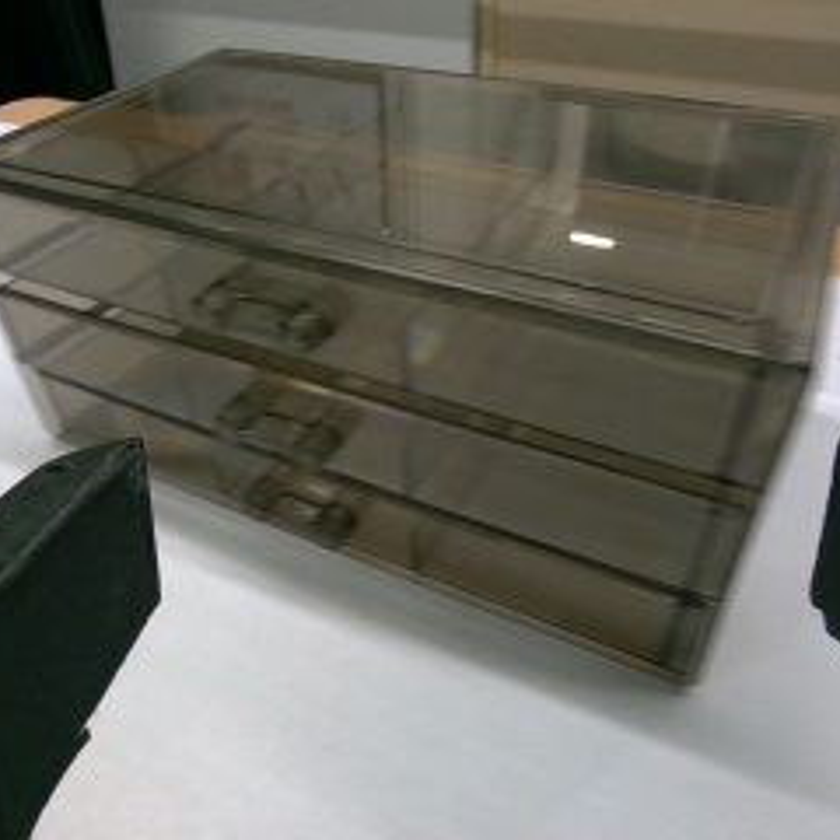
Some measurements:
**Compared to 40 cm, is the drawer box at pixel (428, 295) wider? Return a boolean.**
false

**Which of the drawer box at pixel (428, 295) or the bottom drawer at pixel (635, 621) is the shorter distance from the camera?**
the drawer box

